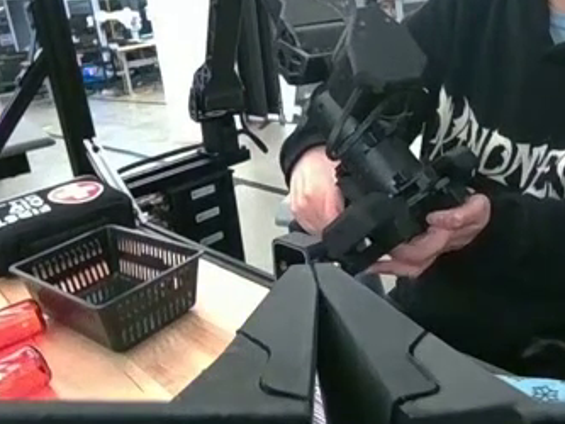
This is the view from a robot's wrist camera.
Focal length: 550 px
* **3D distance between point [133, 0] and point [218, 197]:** 338.2 centimetres
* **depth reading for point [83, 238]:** 56.7 centimetres
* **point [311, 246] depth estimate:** 46.9 centimetres
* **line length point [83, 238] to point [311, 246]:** 25.1 centimetres
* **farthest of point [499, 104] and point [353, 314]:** point [499, 104]
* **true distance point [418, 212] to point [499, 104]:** 27.3 centimetres
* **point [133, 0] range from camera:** 383.2 centimetres
